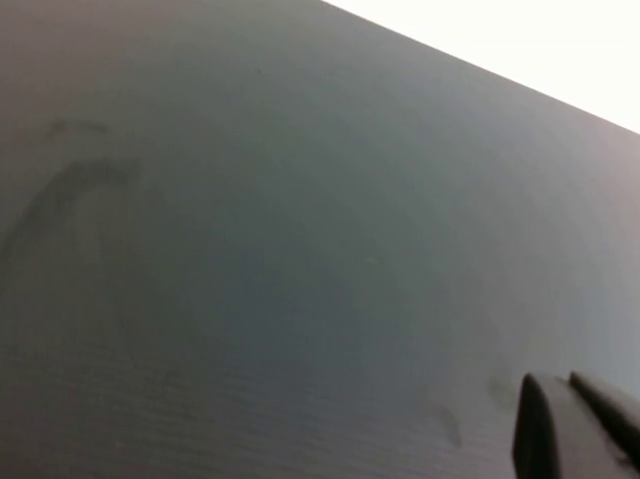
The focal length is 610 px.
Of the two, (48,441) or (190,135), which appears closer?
(48,441)

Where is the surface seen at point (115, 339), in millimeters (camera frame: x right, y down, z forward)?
(-64, 32, 193)

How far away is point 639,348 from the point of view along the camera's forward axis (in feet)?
1.009

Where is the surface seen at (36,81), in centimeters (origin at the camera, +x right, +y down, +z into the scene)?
(-12.3, -6.8, 26.7)

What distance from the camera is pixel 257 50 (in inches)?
14.61

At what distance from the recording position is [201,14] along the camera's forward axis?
1.233ft

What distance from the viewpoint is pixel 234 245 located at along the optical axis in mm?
244

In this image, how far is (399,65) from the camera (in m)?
0.443

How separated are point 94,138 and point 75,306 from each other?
3.51 inches

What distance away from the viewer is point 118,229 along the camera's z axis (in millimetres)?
225

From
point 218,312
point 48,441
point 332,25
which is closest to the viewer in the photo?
point 48,441

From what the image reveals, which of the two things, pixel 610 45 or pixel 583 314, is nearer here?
pixel 583 314

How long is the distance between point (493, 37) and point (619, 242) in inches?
8.07

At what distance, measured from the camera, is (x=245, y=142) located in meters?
0.297

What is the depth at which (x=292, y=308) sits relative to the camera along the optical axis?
0.232 m

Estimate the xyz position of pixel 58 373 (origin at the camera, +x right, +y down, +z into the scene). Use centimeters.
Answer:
(-7.5, 3.9, 17.7)

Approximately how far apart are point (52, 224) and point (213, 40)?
0.606 feet

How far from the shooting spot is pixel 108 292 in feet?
0.670

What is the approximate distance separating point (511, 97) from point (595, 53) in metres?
0.090

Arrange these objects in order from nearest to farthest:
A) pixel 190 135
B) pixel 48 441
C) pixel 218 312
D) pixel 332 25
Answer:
pixel 48 441 → pixel 218 312 → pixel 190 135 → pixel 332 25

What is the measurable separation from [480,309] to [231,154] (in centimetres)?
13.4

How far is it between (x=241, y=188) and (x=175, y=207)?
0.119 ft

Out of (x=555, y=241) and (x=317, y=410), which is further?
(x=555, y=241)
